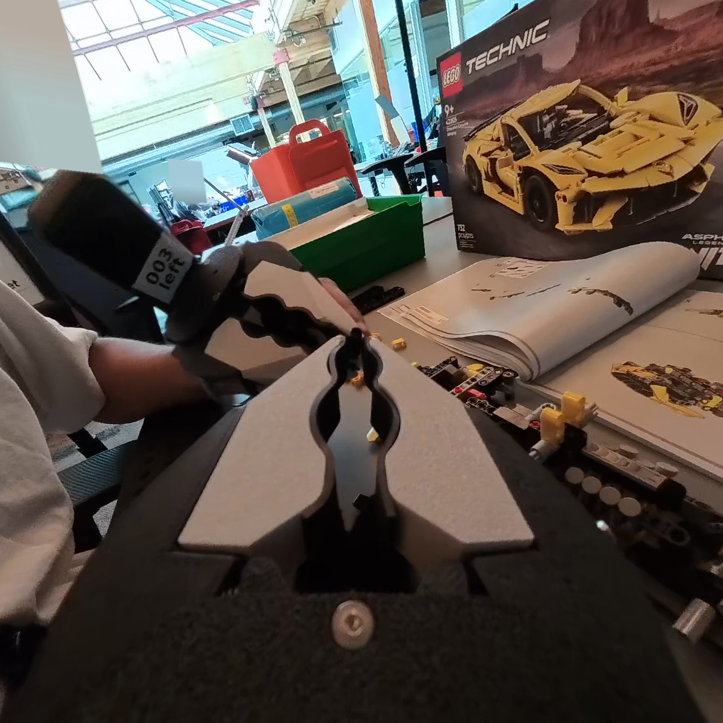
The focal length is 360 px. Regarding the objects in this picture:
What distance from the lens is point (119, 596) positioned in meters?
0.054

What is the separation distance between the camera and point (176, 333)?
0.731ft

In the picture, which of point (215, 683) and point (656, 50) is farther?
point (656, 50)

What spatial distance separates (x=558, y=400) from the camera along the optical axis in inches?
10.42

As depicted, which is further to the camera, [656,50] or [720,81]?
[656,50]

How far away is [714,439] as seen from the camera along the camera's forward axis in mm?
203

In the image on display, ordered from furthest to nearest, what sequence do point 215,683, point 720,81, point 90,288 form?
point 90,288 > point 720,81 > point 215,683

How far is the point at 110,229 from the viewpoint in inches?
7.59

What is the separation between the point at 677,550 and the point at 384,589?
0.134 m

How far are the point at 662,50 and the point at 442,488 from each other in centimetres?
43.0

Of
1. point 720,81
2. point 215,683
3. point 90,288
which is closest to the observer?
point 215,683

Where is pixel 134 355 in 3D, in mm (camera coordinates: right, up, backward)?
(-238, 5, -375)

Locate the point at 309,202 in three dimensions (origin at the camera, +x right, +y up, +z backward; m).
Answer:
(-0.180, 0.540, -1.258)

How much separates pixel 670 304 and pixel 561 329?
0.388 feet

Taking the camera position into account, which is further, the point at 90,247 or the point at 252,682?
the point at 90,247

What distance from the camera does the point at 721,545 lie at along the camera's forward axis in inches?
5.77

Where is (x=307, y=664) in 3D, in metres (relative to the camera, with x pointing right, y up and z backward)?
(-0.007, -0.039, -0.044)

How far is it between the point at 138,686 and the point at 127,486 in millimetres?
312

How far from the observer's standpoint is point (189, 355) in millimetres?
211

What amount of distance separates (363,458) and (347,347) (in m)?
0.164

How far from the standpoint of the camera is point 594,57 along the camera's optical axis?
349mm

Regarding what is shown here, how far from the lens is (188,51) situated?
5.162 m
